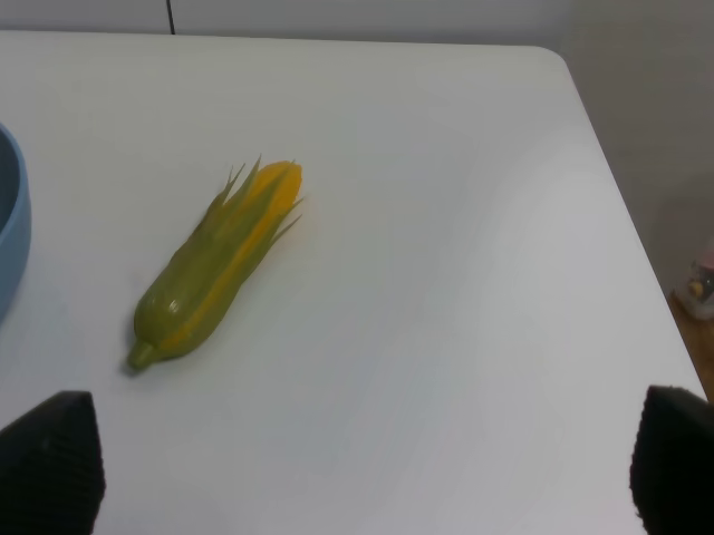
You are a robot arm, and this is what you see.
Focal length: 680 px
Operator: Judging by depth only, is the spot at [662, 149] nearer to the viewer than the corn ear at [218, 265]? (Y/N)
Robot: N
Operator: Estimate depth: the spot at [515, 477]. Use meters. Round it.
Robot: 0.41 m
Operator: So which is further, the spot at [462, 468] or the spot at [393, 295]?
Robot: the spot at [393, 295]
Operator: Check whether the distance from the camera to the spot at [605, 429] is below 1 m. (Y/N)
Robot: Y
